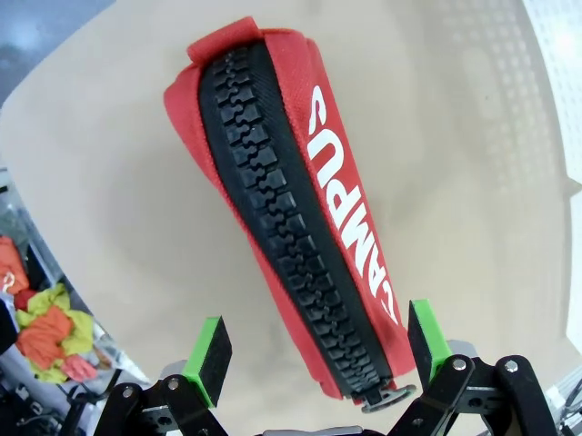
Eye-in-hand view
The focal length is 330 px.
In camera coordinates, the pouch at column 291, row 201 has a depth of 10.5 cm.
In camera coordinates, point column 327, row 369 has a depth of 14.2 cm.
In camera coordinates, point column 175, row 72 has a depth of 18.2 cm.
In camera coordinates, point column 45, row 339 has a depth of 101.1 cm.
In camera coordinates, point column 566, row 166 has a depth of 21.4 cm.
In camera coordinates, point column 566, row 278 has a depth of 25.8 cm.
